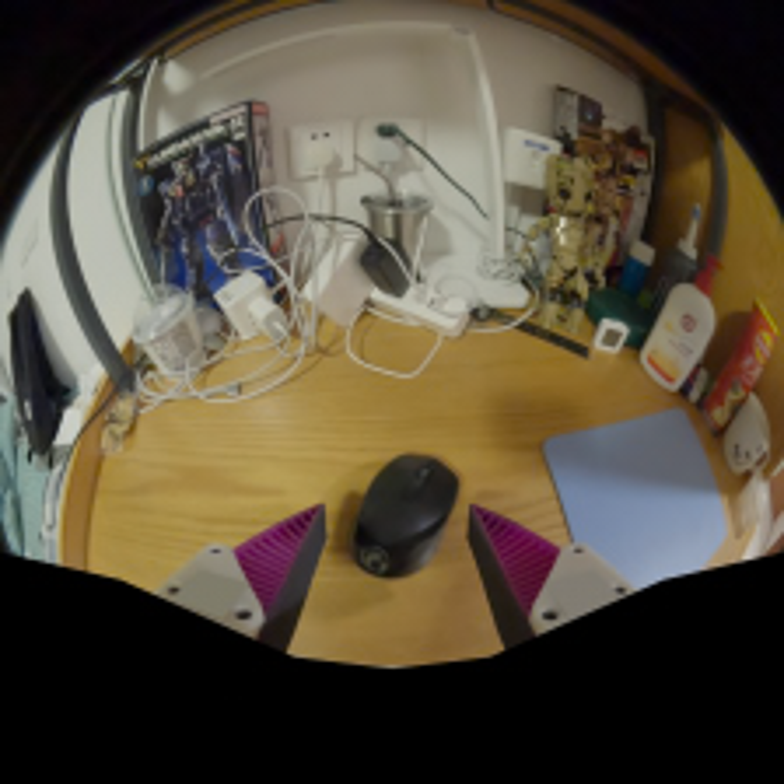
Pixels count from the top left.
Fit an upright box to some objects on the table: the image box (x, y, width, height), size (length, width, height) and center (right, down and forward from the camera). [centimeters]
1. black computer mouse: [354, 455, 104, 123], [8.8, 5.6, 3.5], [0.9, 8.8, 20.2] cm

